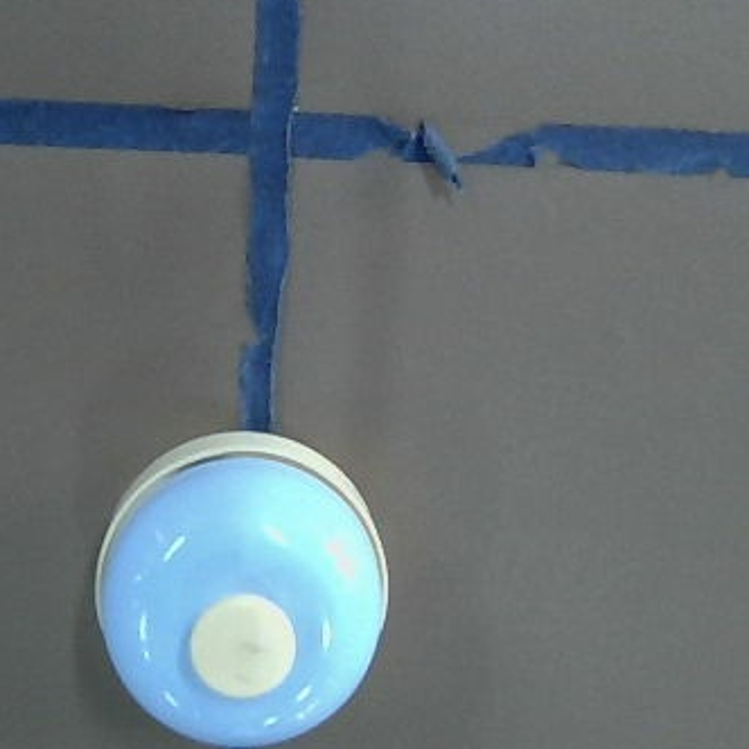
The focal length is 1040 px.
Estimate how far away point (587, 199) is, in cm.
23.5
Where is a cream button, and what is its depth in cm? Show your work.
Pixel: (242, 644)
Endpoints: (190, 646), (294, 646)
Apparent size = 294 - 190 = 104 px
Actual size ≈ 2.0 cm
Depth = focal length * actual size / apparent size = 1040 * 2.0 / 104 = 20.0 cm
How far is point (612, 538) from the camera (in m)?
0.24
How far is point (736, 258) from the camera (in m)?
0.24
